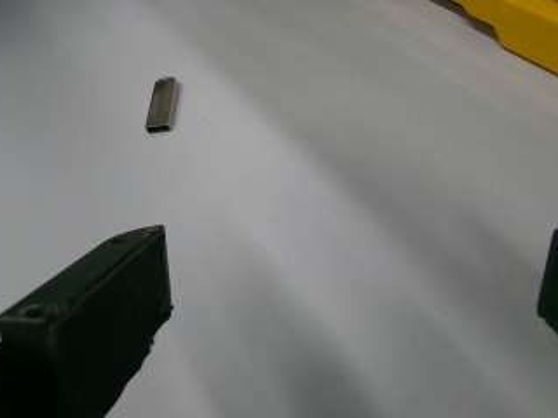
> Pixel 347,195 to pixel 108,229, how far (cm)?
10.5 cm
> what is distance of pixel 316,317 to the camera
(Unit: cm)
13.4 cm
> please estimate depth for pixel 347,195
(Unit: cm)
15.9 cm
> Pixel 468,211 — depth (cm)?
14.4 cm
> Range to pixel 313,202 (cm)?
16.0 cm
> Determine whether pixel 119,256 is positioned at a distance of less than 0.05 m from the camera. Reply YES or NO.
NO
